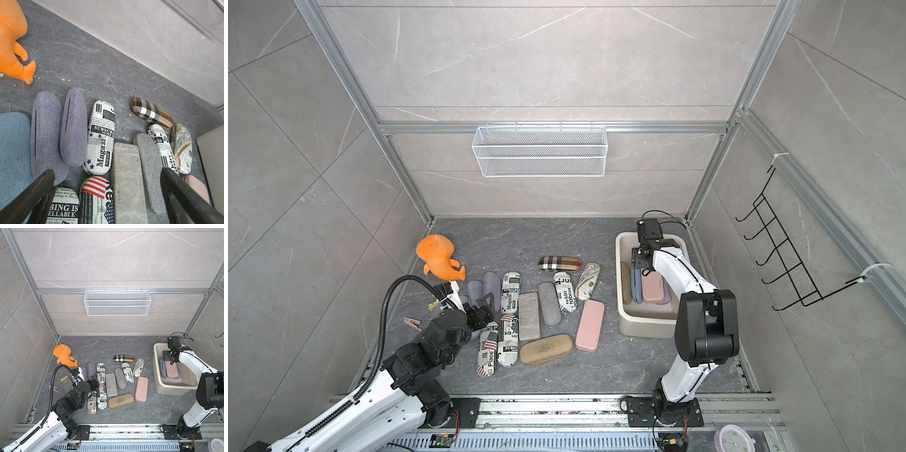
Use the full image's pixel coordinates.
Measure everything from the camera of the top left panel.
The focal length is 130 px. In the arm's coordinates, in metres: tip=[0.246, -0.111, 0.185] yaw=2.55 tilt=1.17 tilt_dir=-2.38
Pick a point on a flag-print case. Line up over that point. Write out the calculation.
Flag-print case: pixel (96, 193)
Spot straight below the gripper: (67, 193)
Offset right in the image ≈ 0.047 m
Offset up in the image ≈ 0.002 m
Image right, in the arm's axes = (cos(yaw), sin(yaw)) = (cos(2.55), sin(2.55)) = (-0.830, 0.558)
Image up, in the arm's axes = (-sin(yaw), cos(yaw)) = (-0.558, -0.830)
Move = offset right · image right + offset up · image up = 0.047 · (-0.830, 0.558) + 0.002 · (-0.558, -0.830) = (-0.040, 0.025) m
Target = tip + move = (0.246, -0.111) + (-0.040, 0.025) = (0.206, -0.086) m
Distance to move = √((-0.040)² + 0.025²) = 0.047 m
Lined up before moving (within 0.02 m)? 0.047 ≥ 0.02, so no
